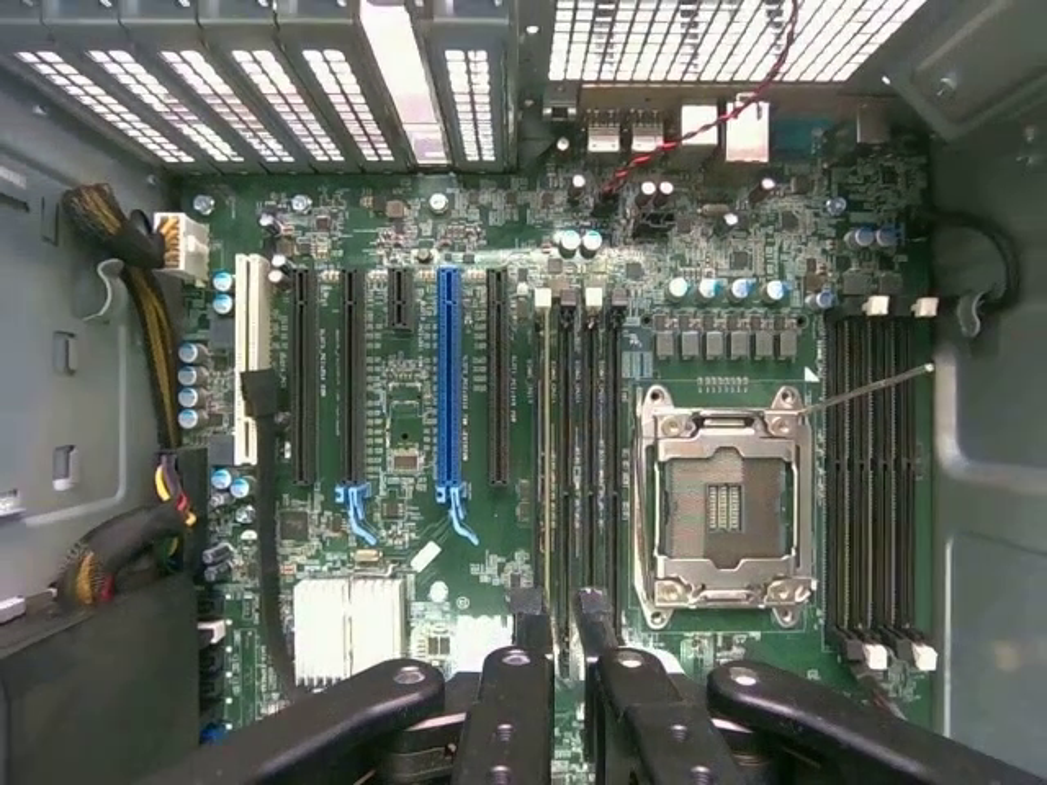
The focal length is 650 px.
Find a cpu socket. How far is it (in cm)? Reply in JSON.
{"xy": [722, 475], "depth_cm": 27.3}
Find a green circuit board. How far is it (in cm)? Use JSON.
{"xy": [377, 228], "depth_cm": 27.6}
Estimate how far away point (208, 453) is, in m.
0.273
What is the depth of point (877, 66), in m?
0.228
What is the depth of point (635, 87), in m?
0.242
